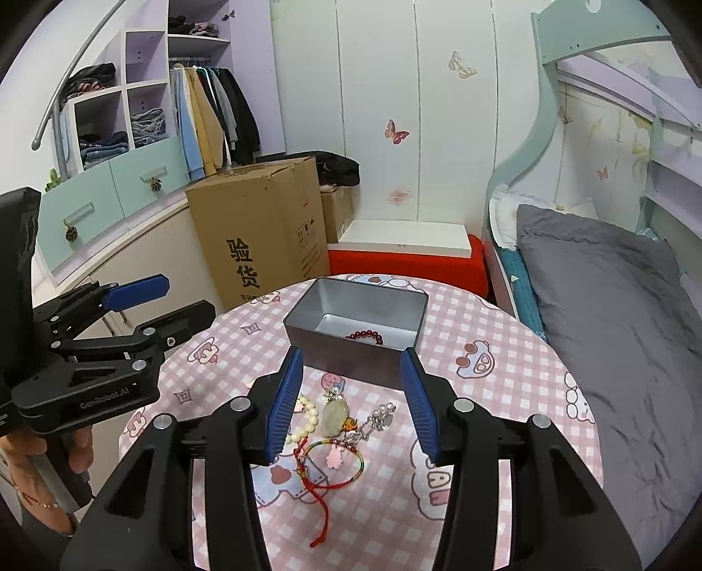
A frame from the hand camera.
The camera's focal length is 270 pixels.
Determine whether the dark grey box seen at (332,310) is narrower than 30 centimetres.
yes

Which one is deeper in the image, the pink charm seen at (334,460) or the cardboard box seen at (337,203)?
cardboard box

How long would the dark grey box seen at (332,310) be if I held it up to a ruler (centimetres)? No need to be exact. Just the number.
16

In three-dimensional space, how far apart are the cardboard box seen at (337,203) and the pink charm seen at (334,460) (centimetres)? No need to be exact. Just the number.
114

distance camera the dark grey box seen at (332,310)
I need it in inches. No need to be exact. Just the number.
15

